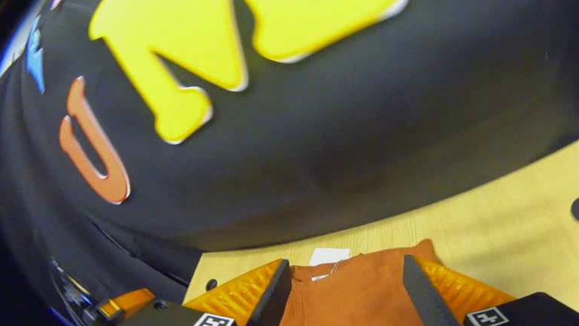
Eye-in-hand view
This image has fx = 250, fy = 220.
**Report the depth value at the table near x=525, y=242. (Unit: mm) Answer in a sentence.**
The camera is separated from the table near x=525, y=242 by 204 millimeters.

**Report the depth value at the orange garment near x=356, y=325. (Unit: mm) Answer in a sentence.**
The camera is separated from the orange garment near x=356, y=325 by 286 millimeters.

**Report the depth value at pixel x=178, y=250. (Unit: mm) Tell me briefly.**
The camera is separated from pixel x=178, y=250 by 712 millimeters.

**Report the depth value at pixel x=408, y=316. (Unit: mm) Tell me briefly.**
The camera is separated from pixel x=408, y=316 by 240 millimeters.

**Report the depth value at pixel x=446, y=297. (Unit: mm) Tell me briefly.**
The camera is separated from pixel x=446, y=297 by 70 millimeters.

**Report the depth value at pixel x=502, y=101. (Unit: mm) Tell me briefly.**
The camera is separated from pixel x=502, y=101 by 191 millimeters.

